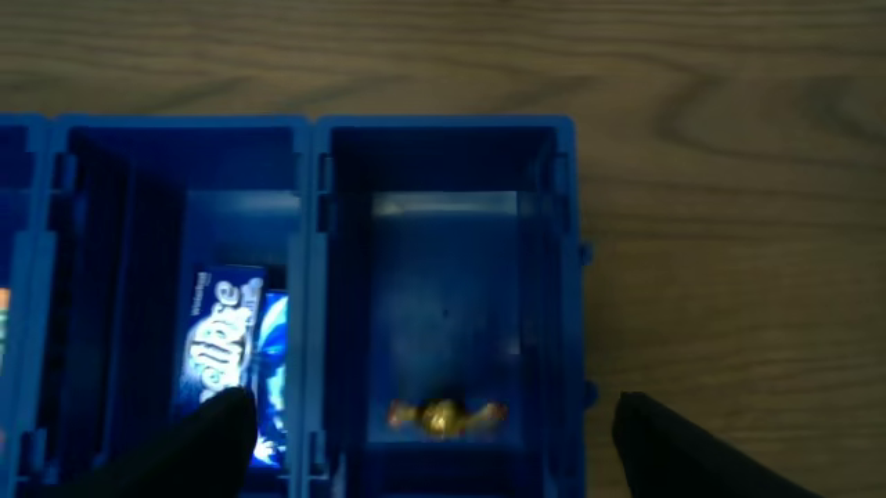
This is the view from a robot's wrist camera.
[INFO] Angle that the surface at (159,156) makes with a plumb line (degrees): 4
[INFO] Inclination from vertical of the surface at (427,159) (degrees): 4
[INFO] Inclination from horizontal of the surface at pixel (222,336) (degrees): 10
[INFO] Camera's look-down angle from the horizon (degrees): 82
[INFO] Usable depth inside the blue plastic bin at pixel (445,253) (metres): 0.082
